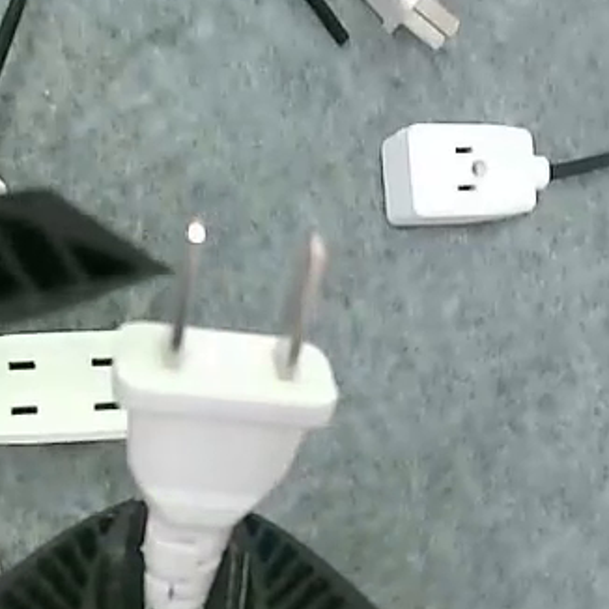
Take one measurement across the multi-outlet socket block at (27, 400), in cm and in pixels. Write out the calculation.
Actual size: about 2.9 cm
Endpoints: (24, 334), (30, 444)
Size in the image = sqrt((30 - 24)^2 + (444 - 334)^2) = 110 px
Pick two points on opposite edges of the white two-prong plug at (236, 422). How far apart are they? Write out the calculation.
Actual size: about 2.1 cm
Endpoints: (130, 433), (331, 414)
Size in the image = sqrt((331 - 130)^2 + (433 - 414)^2) = 202 px
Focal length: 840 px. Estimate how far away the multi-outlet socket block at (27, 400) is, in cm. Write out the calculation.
Depth = focal length * actual size / size in the image = 840 * 2.9 / 110 = 22.1 cm
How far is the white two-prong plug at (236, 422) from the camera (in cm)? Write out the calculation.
Depth = focal length * actual size / size in the image = 840 * 2.1 / 202 = 8.7 cm
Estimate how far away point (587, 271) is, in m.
0.314
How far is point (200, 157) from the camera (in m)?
0.260
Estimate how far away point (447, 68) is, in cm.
29.2
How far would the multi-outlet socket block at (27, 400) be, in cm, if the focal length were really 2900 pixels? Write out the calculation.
Depth = focal length * actual size / size in the image = 2900 * 2.9 / 110 = 76.5 cm
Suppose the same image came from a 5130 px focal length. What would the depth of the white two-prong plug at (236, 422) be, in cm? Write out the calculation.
Depth = focal length * actual size / size in the image = 5130 * 2.1 / 202 = 53.3 cm
